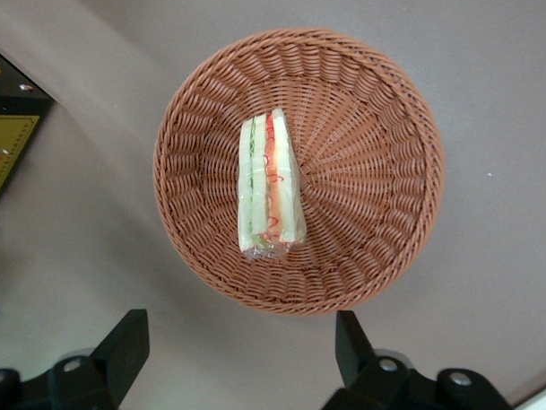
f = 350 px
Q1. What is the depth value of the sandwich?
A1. 318 millimeters

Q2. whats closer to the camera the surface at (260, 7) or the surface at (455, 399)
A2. the surface at (455, 399)

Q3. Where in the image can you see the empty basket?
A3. not in view

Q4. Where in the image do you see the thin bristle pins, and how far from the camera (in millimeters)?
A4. not in the image

